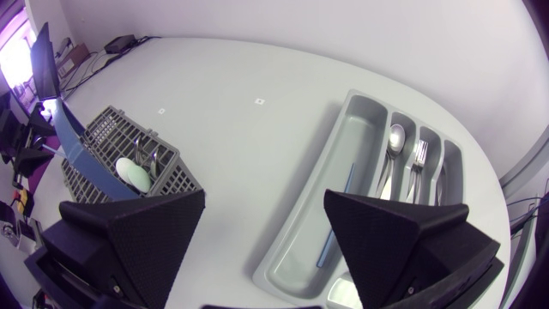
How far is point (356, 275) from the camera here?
65 millimetres

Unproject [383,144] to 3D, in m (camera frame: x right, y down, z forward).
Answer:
(0.180, 0.000, 0.263)

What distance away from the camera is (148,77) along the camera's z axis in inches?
20.24

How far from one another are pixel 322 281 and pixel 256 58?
534mm

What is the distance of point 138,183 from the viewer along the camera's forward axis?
0.149 metres

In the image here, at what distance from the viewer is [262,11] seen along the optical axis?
497mm

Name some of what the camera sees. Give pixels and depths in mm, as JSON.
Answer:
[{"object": "spoon", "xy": [395, 136], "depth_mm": 306}]

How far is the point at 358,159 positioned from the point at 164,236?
32.1 centimetres

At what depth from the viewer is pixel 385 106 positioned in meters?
0.308

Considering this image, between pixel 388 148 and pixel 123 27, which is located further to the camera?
pixel 123 27

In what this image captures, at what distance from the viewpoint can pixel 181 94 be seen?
0.440 m

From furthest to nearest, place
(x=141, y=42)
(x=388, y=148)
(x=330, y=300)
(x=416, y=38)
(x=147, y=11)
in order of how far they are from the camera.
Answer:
(x=141, y=42) → (x=147, y=11) → (x=416, y=38) → (x=388, y=148) → (x=330, y=300)

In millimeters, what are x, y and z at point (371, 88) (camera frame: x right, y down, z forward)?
(266, -141, 428)

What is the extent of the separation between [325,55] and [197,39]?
48.8cm

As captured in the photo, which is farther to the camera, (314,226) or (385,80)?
(385,80)

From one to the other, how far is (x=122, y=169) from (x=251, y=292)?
0.214 meters

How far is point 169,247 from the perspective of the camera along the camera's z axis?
0.063m

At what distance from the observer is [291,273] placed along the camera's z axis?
0.705ft
